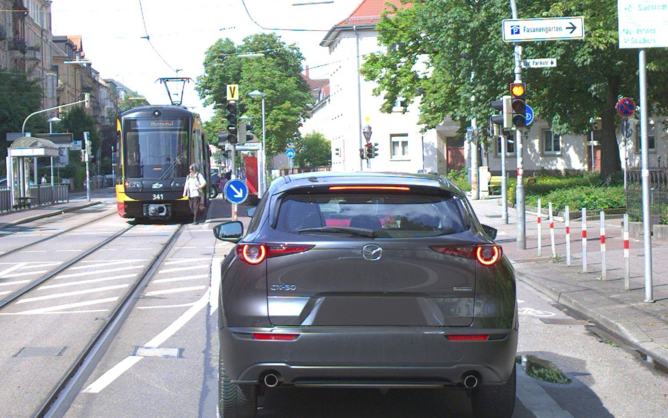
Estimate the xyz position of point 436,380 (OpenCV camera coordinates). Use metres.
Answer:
(0.57, 0.95, 8.72)

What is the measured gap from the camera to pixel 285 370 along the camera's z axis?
8.74m

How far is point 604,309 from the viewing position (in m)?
17.1

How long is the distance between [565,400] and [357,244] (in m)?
2.87

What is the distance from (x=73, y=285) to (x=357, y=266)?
41.7ft

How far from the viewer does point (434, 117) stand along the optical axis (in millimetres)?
78135

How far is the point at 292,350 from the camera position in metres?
8.73

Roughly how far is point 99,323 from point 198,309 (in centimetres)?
196

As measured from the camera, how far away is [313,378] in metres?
8.71

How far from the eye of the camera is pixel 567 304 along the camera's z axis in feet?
62.1

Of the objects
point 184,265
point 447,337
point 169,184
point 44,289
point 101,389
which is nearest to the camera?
point 447,337

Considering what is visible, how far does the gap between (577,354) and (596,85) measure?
37638mm

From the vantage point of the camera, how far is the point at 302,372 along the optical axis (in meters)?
8.70

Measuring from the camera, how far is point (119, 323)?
15.6 meters

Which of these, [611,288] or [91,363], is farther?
[611,288]

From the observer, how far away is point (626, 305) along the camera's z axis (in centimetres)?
1728

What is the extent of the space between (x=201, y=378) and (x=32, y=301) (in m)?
7.28

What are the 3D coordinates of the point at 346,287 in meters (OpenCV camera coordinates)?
(0.07, 0.44, 8.76)

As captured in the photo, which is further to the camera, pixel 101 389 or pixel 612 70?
pixel 612 70

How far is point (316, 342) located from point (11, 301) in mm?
10563

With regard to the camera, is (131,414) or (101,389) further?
(101,389)

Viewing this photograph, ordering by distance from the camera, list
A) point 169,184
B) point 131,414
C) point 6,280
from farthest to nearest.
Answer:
point 169,184 → point 6,280 → point 131,414

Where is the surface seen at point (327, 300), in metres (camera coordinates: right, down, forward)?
(-0.04, 0.51, 8.80)
